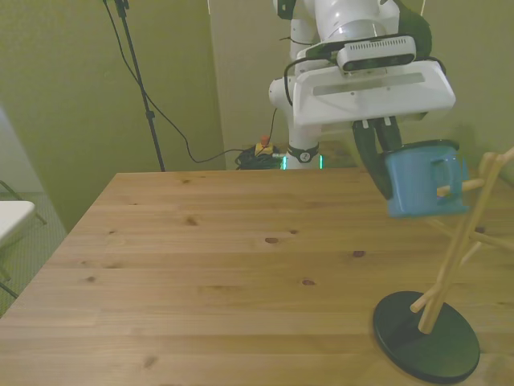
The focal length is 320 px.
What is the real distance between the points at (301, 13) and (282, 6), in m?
0.052
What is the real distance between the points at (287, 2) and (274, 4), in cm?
4.9
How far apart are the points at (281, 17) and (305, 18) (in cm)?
6.3
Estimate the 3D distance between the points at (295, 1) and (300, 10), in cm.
2.7
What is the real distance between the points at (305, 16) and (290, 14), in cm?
4.1
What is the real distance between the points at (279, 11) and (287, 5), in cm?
3.2
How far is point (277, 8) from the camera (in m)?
0.811
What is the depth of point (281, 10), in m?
0.807
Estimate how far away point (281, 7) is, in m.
0.799
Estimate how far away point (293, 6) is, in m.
0.792
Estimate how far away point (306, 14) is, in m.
0.811
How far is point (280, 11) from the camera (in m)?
0.811
